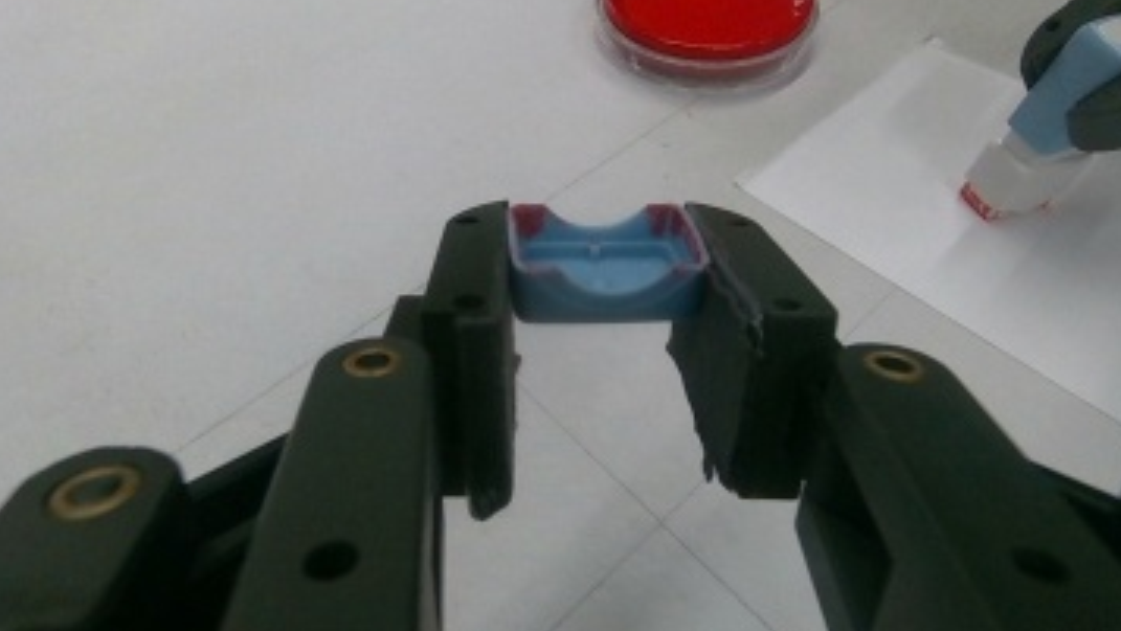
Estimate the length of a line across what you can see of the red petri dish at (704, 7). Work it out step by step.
True size ≈ 7.5 cm
Edges: (601, 14), (814, 14)
Apparent size = 814 − 601 = 213 px
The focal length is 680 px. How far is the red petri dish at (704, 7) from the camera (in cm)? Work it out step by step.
Distance from the camera = focal length × true size ÷ apparent size = 680 × 7.5 ÷ 213 = 23.9 cm
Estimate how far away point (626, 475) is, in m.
0.16
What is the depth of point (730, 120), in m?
0.23
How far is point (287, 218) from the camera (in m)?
0.21
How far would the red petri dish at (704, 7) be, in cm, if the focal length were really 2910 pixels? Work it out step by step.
Distance from the camera = focal length × true size ÷ apparent size = 2910 × 7.5 ÷ 213 = 102.5 cm
